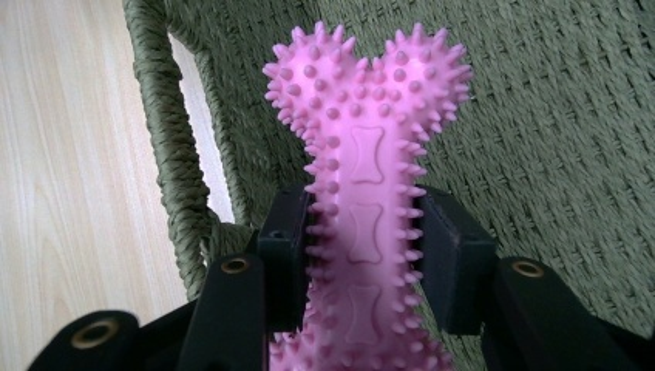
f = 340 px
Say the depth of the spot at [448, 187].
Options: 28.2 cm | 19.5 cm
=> 19.5 cm
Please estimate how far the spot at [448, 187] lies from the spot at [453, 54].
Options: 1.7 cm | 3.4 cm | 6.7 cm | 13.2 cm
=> 13.2 cm
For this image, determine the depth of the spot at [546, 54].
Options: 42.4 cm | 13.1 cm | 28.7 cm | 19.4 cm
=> 19.4 cm
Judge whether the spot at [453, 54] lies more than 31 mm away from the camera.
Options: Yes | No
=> Yes
